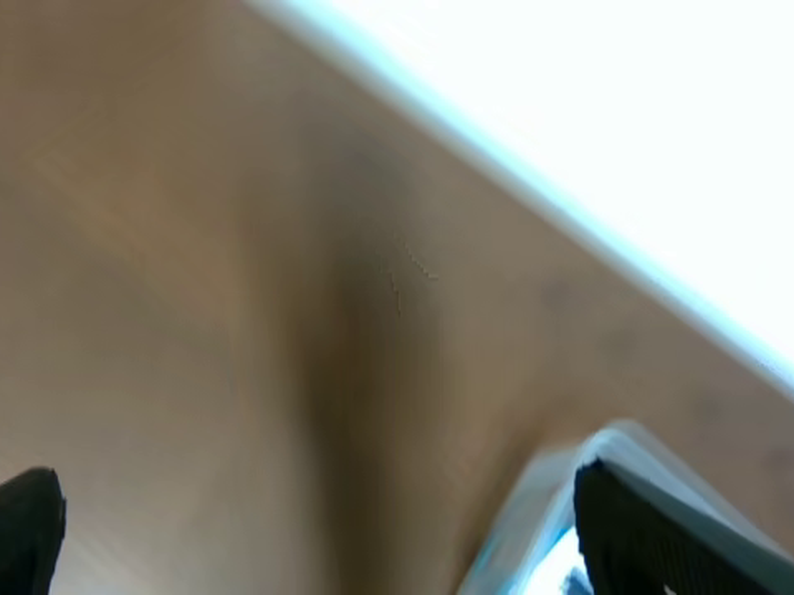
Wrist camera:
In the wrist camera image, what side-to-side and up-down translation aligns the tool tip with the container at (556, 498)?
right 6 inches, then down 9 inches

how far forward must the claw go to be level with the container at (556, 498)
8 inches

